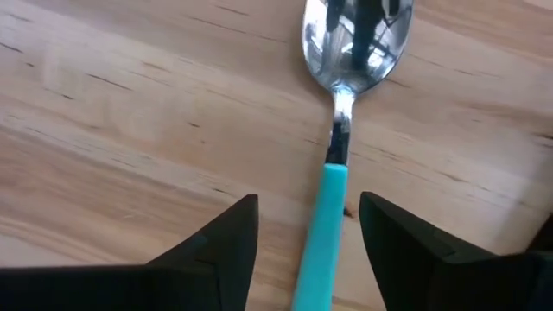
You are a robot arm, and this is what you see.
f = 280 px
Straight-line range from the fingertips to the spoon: seven centimetres.
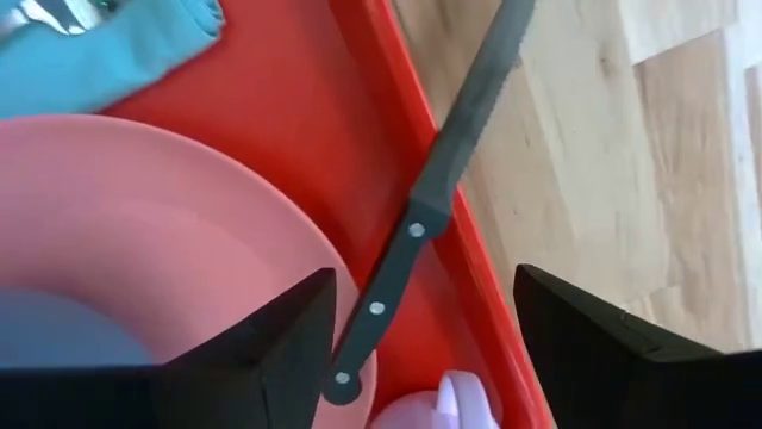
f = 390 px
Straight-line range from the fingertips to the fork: eighteen centimetres.
